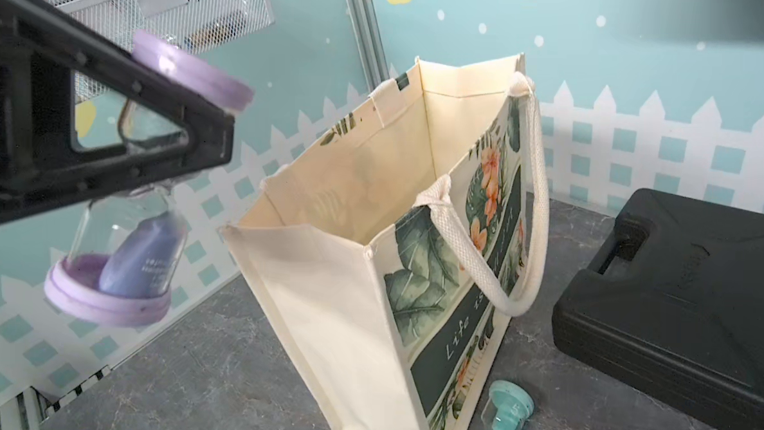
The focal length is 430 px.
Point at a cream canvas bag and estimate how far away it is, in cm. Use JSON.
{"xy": [330, 298], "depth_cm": 30.5}
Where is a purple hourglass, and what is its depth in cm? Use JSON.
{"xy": [117, 271], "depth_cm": 16.0}
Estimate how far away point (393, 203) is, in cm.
47.3
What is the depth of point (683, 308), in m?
0.406
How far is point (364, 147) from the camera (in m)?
0.430
